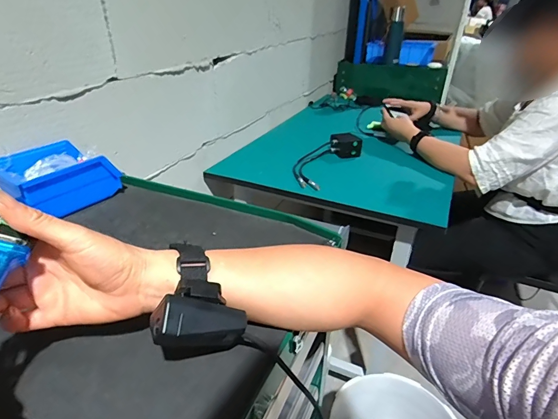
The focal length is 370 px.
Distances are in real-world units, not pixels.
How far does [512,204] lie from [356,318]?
96.4 cm

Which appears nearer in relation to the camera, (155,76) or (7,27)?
(7,27)

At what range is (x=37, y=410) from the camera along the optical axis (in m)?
0.28

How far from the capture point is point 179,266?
1.003 feet

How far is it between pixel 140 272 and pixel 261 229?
0.748ft

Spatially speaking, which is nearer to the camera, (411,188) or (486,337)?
(486,337)

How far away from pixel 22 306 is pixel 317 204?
2.237ft

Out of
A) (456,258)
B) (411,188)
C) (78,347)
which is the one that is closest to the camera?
(78,347)

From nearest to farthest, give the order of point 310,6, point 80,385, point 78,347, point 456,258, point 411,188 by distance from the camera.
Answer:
point 80,385, point 78,347, point 411,188, point 456,258, point 310,6

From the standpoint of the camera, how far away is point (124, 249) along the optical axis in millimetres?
290

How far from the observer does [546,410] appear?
221 mm

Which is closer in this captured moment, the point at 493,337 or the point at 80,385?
the point at 493,337

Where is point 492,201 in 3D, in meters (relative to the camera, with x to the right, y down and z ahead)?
(0.651, -0.022, 1.122)

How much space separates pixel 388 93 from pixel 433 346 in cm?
174.4

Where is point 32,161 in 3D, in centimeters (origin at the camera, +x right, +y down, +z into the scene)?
(-35.6, -6.8, 53.3)

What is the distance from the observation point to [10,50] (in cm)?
51.5

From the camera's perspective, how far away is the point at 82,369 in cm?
30.6

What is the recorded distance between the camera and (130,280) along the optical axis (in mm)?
289

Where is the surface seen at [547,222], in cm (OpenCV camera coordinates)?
(74.4, 3.7, 101.8)

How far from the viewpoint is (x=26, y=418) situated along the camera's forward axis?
0.882ft

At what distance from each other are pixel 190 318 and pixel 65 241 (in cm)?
10.6

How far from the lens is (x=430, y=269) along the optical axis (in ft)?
3.97

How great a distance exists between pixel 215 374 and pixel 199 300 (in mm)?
71
